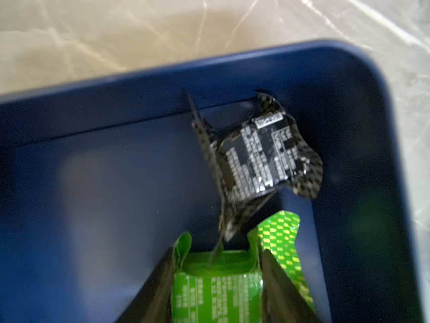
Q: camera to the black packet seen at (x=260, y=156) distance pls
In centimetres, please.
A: Its depth is about 8.5 centimetres.
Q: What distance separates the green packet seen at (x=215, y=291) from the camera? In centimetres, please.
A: 7.6 centimetres.
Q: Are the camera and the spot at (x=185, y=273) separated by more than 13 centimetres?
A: nope
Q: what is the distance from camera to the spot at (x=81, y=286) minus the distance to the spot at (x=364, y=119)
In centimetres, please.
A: About 4.1 centimetres.
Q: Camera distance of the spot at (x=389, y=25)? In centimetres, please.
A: Its depth is about 11.3 centimetres.
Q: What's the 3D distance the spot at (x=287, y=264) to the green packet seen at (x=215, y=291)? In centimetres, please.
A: Best guess: 4.2 centimetres.
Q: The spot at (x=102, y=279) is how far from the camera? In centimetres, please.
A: Its depth is about 10.5 centimetres.
